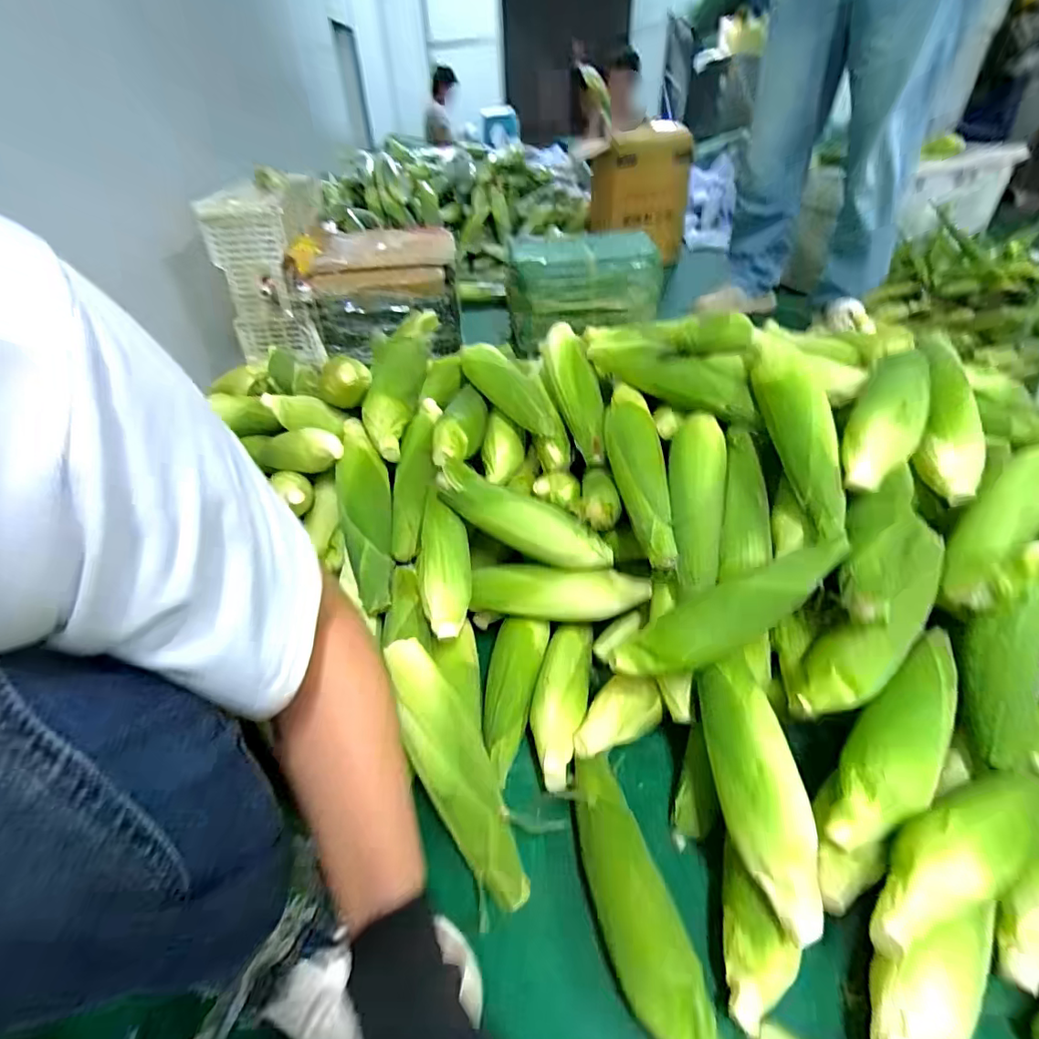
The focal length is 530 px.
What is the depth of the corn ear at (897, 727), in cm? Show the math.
Edge pixels: (934, 628), (865, 847)
Physical size: about 21.2 cm
Size in the image = sqrt((934 - 865)^2 + (847 - 628)^2) = 230 px
Depth = focal length * physical size / size in the image = 530 * 21.2 / 230 = 48.9 cm
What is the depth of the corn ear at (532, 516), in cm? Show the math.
Edge pixels: (436, 481), (613, 564)
Physical size: about 23.3 cm
Size in the image = sqrt((613 - 436)^2 + (564 - 481)^2) = 195 px
Depth = focal length * physical size / size in the image = 530 * 23.3 / 195 = 63.3 cm
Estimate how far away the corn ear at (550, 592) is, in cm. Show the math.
Edge pixels: (471, 588), (648, 600)
Physical size: about 21.6 cm
Size in the image = sqrt((648 - 471)^2 + (600 - 588)^2) = 177 px
Depth = focal length * physical size / size in the image = 530 * 21.6 / 177 = 64.7 cm
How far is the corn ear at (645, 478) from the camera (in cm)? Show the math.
Edge pixels: (620, 384), (659, 571)
Physical size: about 21.4 cm
Size in the image = sqrt((659 - 620)^2 + (571 - 384)^2) = 191 px
Depth = focal length * physical size / size in the image = 530 * 21.4 / 191 = 59.4 cm
